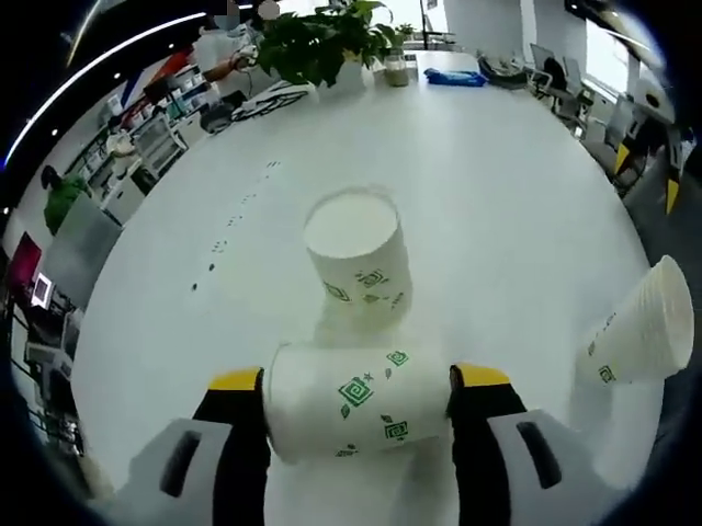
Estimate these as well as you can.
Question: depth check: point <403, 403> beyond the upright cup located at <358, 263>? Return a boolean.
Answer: false

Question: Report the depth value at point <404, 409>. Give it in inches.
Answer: 3.3 in

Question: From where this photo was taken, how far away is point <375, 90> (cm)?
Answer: 50.5 cm

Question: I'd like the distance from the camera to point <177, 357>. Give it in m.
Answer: 0.190 m

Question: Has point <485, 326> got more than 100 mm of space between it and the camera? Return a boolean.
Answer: true

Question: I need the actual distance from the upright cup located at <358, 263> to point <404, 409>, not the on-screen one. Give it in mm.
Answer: 74 mm

